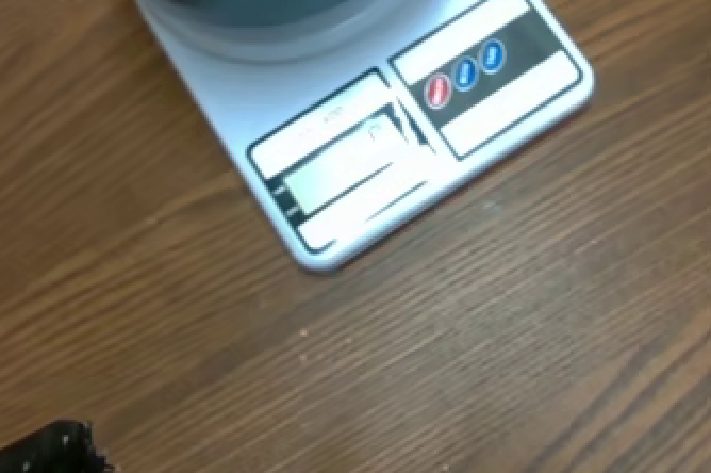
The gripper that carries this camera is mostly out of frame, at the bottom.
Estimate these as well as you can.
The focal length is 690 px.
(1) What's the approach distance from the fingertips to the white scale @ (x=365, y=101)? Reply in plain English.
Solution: Along the tool axis, the white scale @ (x=365, y=101) sits beyond the tool tip by 21.9 cm.
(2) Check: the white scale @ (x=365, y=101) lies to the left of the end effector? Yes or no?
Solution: Yes.
